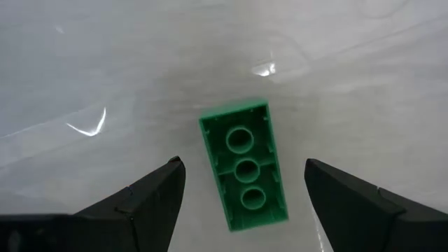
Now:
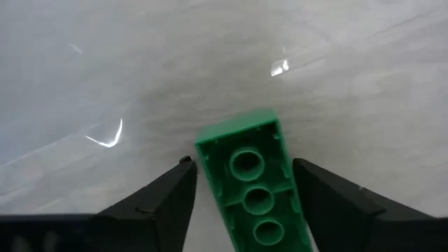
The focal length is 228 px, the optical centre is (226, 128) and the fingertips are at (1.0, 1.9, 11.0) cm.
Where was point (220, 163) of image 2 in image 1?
[218, 138]
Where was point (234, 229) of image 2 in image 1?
[225, 193]
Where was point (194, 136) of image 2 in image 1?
[195, 117]
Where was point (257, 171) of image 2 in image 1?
[248, 146]
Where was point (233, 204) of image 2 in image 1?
[226, 173]
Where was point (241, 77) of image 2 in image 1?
[233, 72]
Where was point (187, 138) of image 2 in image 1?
[188, 120]
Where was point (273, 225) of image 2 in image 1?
[257, 192]
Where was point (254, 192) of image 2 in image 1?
[244, 163]
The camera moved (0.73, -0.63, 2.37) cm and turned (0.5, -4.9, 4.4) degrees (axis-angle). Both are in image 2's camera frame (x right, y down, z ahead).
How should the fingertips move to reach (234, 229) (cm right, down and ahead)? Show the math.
In image 1: (225, 193)
Lens distortion: small
Without the rotation = (225, 193) rotated by (-0.5, 4.9, -4.4) degrees = (250, 195)
Parallax in y = 195 − 229 = -34 px
Pixels from centre = 195 − 128 = 67 px
Depth = (focal length × move down − pixels from centre × move ahead) ÷ parallax = (228 × (-0.63) − 67 × 2.37) ÷ (-34) = (-143.64 − 158.79) ÷ (-34) = -302.43 ÷ (-34) = 8.9 cm
Right of the camera = (x − centre x) × depth ÷ focal length = (234 − 226) × 8.9 ÷ 228 = 0.3 cm
Down from the camera = (y − centre y) × depth ÷ focal length = (229 − 128) × 8.9 ÷ 228 = 3.9 cm
From the fingertips = (right, down, depth) − fingertips = (0.3, 3.9, 8.9) − (1.0, 1.9, 11.0) = (-0.7, 2.0, -2.1) cm
If I closed now, would that point be between the fingertips? maybe
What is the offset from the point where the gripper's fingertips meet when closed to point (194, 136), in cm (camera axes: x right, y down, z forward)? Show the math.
In image 1: (195, 117)
Lens distortion: small
Without the rotation = (195, 117) rotated by (-0.5, 4.9, -4.4) degrees = (214, 121)
Parallax in x = 214 − 194 = 20 px
Pixels from centre = 214 − 226 = -12 px
Depth = (focal length × move right − pixels from centre × move ahead) ÷ parallax = (228 × 0.73 − (-12) × 2.37) ÷ 20 = (166.44 − (-28.44)) ÷ 20 = 194.88 ÷ 20 = 9.7 cm
Right of the camera = (x − centre x) × depth ÷ focal length = (194 − 226) × 9.7 ÷ 228 = -1.4 cm
Down from the camera = (y − centre y) × depth ÷ focal length = (136 − 128) × 9.7 ÷ 228 = 0.3 cm
From the fingertips = (right, down, depth) − fingertips = (-1.4, 0.3, 9.7) − (1.0, 1.9, 11.0) = (-2.4, -1.6, -1.3) cm
If I closed now, would that point be between the fingertips? no
